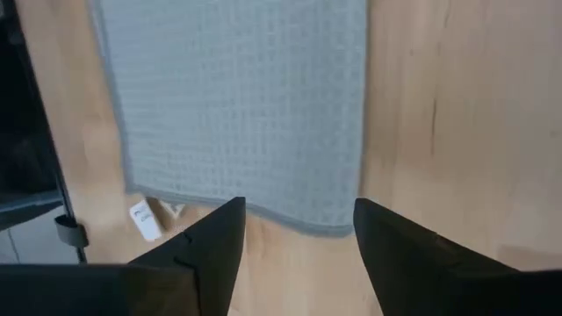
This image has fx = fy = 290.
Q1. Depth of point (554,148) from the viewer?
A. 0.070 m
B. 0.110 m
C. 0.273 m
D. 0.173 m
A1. B. 0.110 m

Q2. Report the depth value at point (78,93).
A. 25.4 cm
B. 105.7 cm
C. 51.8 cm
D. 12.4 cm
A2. A. 25.4 cm

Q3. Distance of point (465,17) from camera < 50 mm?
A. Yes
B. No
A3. B. No

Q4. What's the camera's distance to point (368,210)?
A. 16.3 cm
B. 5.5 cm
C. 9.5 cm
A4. C. 9.5 cm

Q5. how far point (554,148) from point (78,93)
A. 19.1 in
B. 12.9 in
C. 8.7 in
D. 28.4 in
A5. B. 12.9 in

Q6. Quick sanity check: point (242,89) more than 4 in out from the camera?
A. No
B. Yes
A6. B. Yes

